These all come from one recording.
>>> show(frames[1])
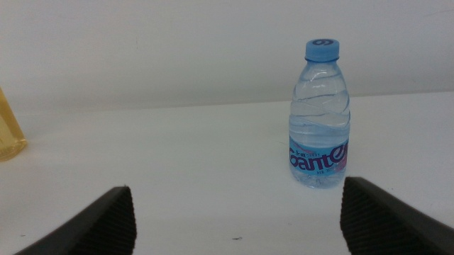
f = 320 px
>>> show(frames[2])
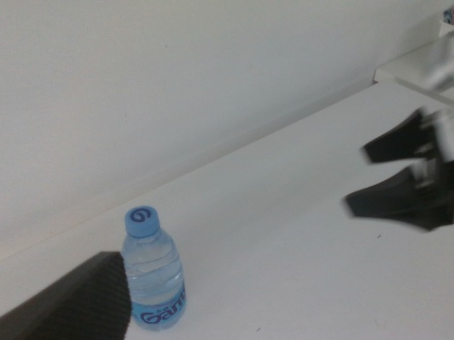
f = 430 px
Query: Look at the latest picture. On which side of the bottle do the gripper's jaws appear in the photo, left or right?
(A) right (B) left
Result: A
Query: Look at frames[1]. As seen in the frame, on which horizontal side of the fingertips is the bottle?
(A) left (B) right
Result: B
